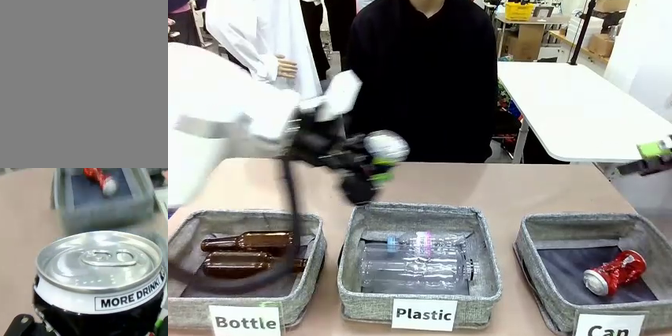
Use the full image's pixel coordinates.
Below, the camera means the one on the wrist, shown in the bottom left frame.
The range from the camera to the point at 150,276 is 4 inches.
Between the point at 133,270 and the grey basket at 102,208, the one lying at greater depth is the grey basket at 102,208.
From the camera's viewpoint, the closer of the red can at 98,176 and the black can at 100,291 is the black can.
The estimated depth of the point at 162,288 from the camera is 4 inches.
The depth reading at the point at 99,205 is 17 inches.
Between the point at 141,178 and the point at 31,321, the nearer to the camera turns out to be the point at 31,321.
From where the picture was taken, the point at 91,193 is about 23 inches away.
